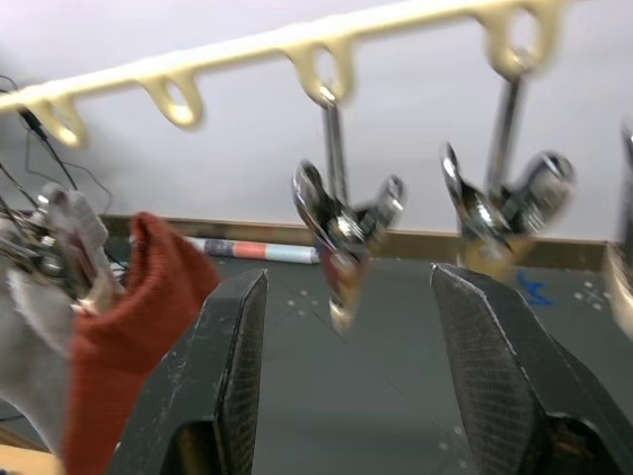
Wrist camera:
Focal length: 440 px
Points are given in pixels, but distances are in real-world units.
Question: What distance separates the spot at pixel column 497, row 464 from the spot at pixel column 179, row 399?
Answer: 2.0 in

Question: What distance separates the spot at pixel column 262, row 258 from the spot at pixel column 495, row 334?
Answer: 46.7 in

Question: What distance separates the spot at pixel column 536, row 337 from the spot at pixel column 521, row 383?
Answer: 0.3 in

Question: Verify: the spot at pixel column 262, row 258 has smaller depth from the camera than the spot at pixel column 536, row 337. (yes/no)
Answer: no

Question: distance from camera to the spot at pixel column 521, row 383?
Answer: 2.5 in

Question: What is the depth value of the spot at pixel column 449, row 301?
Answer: 3.7 in

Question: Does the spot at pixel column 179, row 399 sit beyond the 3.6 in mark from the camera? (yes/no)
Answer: no

